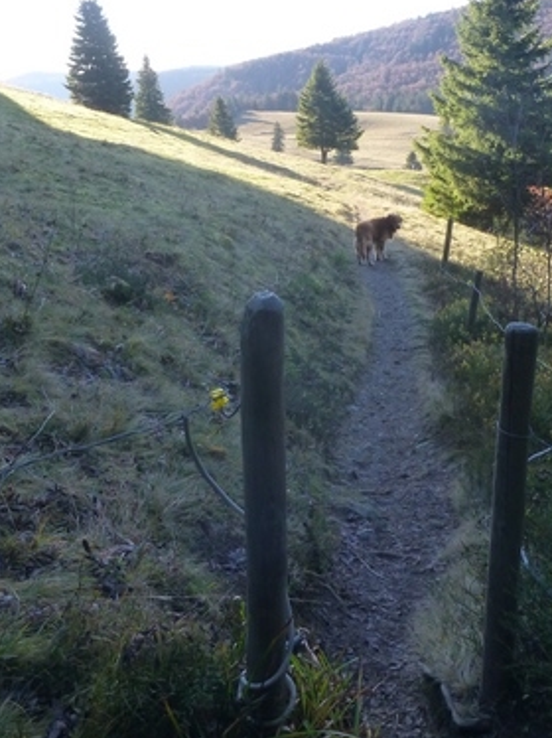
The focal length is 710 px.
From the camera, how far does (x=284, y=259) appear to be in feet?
52.9

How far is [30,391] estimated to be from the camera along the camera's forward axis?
642 centimetres

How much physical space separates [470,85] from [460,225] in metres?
9.40

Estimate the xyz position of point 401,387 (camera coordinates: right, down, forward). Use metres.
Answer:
(1.82, 0.25, 10.49)

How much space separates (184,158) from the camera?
31.5 meters

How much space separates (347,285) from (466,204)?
650cm

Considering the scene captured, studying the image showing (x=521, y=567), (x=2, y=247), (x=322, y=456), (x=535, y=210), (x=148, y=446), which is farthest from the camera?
(x=535, y=210)

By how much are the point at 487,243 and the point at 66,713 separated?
21.5 metres

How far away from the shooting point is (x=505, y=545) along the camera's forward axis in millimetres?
3546

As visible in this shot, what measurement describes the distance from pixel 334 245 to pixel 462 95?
19.7 ft

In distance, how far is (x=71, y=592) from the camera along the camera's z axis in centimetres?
411

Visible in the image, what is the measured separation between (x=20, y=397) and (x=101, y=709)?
3.80 metres

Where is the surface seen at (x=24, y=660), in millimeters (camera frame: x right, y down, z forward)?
(-1148, 1311, 3440)

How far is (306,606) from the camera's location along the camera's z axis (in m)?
5.01

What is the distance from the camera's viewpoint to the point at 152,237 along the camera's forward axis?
42.4 ft

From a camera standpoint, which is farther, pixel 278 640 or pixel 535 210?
pixel 535 210

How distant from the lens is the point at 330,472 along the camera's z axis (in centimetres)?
740

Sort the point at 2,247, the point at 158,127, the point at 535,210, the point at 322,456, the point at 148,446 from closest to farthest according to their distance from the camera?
the point at 148,446 → the point at 322,456 → the point at 2,247 → the point at 535,210 → the point at 158,127

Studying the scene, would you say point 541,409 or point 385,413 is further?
point 385,413

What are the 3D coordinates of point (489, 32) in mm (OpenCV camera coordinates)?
(6304, -9880, 20041)

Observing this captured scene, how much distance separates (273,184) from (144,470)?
2727cm

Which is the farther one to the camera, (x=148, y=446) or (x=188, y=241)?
(x=188, y=241)

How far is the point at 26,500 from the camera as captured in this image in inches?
194
